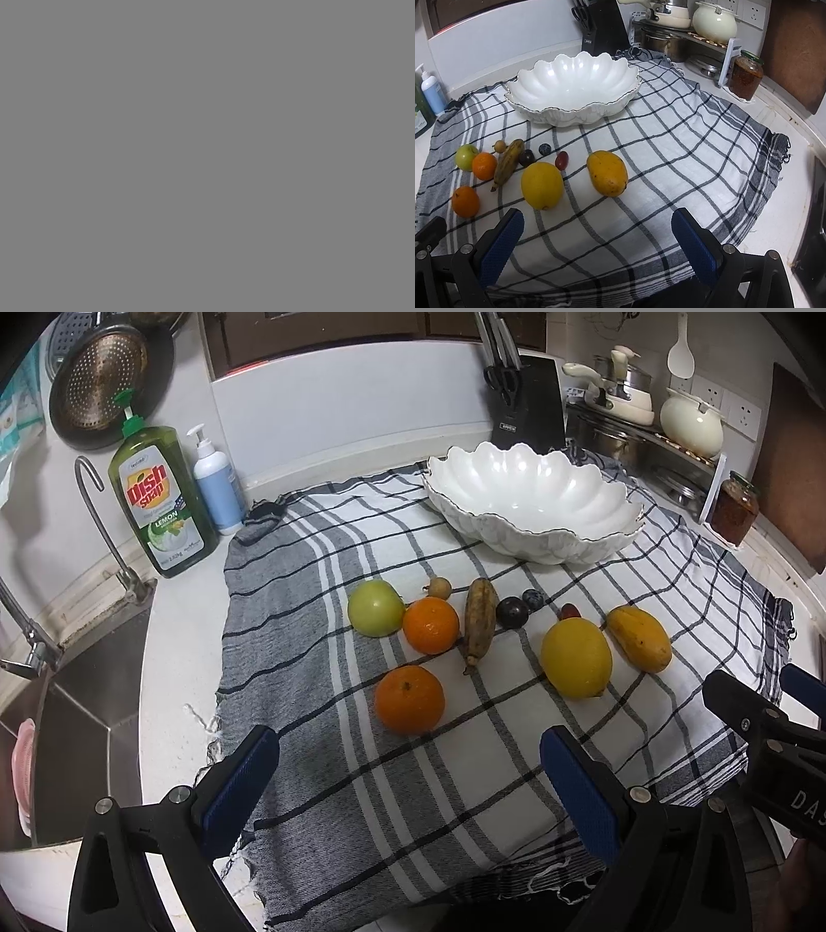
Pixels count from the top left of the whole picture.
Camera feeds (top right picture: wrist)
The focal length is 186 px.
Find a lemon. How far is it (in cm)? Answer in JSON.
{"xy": [541, 184], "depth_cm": 20.6}
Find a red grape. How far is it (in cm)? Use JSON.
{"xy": [561, 160], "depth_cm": 27.4}
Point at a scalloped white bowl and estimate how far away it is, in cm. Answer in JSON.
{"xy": [573, 84], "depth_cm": 44.5}
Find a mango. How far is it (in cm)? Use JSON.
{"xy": [607, 172], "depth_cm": 23.0}
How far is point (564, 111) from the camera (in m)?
0.27
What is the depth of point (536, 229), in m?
0.21
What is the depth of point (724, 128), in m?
0.33
